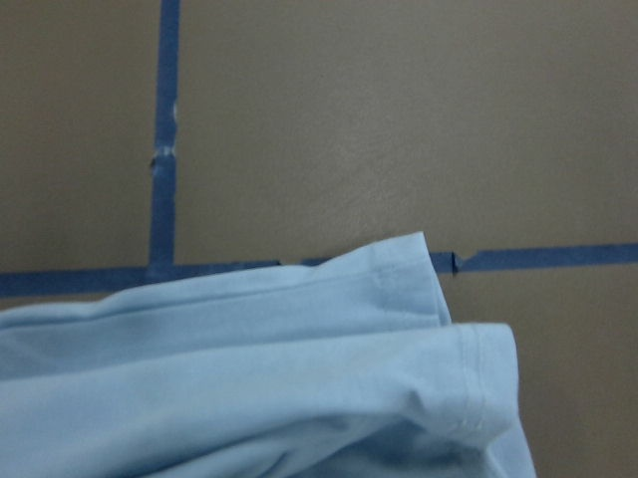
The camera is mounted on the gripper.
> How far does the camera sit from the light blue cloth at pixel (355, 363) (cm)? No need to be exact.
17
